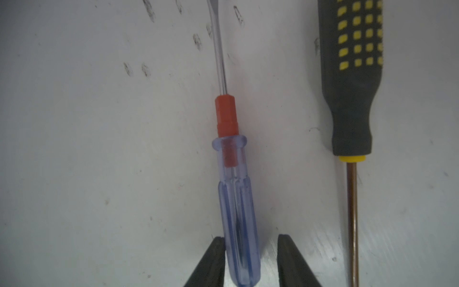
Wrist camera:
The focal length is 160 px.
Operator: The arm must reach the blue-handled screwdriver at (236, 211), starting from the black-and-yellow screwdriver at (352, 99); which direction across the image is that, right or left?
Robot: Left
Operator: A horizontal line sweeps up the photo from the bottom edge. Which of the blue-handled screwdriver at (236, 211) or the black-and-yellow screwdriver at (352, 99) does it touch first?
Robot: The blue-handled screwdriver
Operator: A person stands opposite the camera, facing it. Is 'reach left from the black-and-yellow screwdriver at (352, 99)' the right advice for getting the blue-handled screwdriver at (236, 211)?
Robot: No
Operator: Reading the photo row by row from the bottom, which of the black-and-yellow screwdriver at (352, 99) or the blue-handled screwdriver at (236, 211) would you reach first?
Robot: The blue-handled screwdriver
